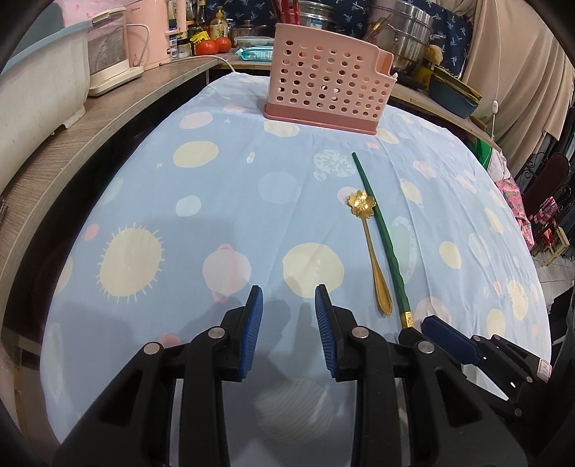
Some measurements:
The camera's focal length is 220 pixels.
| the holder @ [327, 86] observed depth | 25.0 centimeters. |
| the dark bowl @ [452, 93] camera range | 51.6 centimeters. |
| camera-to-spoon @ [370, 247] distance | 18.2 centimeters. |
| the spot at pixel [410, 207] distance to camera | 21.9 centimeters. |
| distance from the spoon @ [370, 247] to the holder @ [327, 86] | 22.4 centimeters. |
